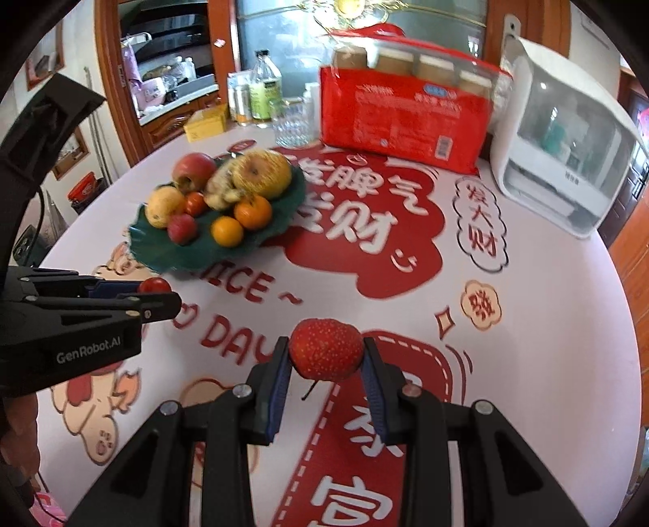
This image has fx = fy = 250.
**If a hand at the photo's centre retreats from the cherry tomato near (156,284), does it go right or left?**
right

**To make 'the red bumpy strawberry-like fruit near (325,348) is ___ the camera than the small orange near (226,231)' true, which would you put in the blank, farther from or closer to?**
closer to

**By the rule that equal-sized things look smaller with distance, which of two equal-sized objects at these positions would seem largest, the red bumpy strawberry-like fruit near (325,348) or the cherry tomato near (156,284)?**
the red bumpy strawberry-like fruit

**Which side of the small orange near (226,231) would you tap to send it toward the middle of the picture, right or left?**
left

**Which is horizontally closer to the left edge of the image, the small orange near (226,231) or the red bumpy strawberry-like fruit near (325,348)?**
the small orange

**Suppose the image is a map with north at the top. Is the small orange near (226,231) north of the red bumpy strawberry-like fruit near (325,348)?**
yes

